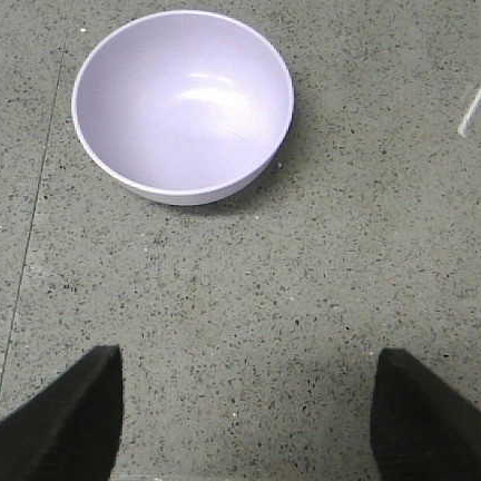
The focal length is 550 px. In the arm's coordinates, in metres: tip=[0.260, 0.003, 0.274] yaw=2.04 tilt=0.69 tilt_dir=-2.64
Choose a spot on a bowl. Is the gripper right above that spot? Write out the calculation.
Bowl: at (182, 97)
Where the gripper would land: (250, 416)
Gap right in the picture ≈ -0.051 m
Gap up in the picture ≈ 0.211 m
Picture right, in the arm's axes = (cos(yaw), sin(yaw)) = (cos(2.04), sin(2.04)) = (-0.452, 0.892)
Picture up, in the arm's axes = (-sin(yaw), cos(yaw)) = (-0.892, -0.452)
Move = gap right × picture right + gap up × picture up = -0.051 × (-0.452, 0.892) + 0.211 × (-0.892, -0.452) = (-0.165, -0.141) m
Target = tip + move = (0.260, 0.003) + (-0.165, -0.141) = (0.095, -0.138) m
Length of the move = √((-0.165)² + (-0.141)²) = 0.217 m
Lined up (within 0.02 m)? 0.217 ≥ 0.02, so no
